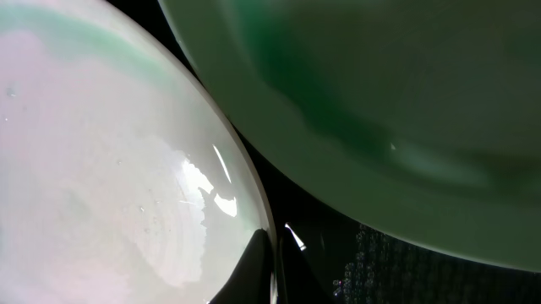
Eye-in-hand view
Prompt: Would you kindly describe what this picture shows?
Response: It is a close-up of a shiny, whitish round dish on the left and a green round dish at the upper right, with a dark gripper tip at the bottom and a dark surface beneath.

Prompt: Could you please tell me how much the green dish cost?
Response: I can't tell its price from the photo.

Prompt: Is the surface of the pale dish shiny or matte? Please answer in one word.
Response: Shiny

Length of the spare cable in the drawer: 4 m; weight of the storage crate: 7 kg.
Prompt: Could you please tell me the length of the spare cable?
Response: It is 4 m.

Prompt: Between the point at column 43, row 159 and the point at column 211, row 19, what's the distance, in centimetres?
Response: About 8.6 cm.

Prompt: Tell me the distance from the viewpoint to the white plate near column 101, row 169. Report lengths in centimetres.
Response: About 10.2 cm.

